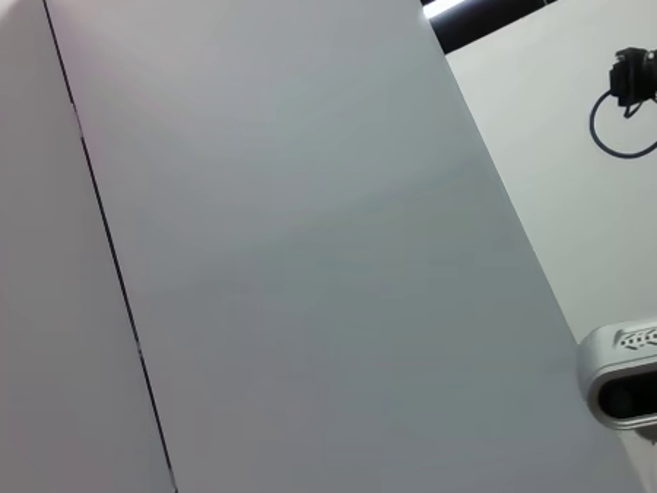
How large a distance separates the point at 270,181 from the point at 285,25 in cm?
17.5

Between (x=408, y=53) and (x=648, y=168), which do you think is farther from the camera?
(x=648, y=168)

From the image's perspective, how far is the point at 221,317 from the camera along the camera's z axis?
907mm

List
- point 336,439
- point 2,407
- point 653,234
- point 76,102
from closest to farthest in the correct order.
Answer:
point 2,407, point 336,439, point 76,102, point 653,234

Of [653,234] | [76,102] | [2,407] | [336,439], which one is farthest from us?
[653,234]

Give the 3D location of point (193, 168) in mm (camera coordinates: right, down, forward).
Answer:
(-143, -83, 953)

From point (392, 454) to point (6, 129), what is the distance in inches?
19.10

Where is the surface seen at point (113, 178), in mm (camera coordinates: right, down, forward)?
(-234, -74, 981)

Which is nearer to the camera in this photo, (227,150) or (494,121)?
(227,150)

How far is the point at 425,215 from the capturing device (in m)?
0.86

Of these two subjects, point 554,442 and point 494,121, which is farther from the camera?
point 494,121

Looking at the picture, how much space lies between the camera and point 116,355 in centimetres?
89.2

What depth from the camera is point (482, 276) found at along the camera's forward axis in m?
0.83

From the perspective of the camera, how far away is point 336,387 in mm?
854

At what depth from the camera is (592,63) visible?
2836mm

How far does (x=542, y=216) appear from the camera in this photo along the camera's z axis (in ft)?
8.94

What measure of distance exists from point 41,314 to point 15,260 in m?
0.05

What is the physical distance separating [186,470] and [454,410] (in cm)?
27.1

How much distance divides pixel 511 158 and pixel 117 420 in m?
2.17

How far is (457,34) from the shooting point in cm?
390.8

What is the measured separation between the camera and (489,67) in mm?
2972

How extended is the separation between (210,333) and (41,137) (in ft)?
0.88

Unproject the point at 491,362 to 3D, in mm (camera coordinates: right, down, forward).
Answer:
(150, 107, 815)
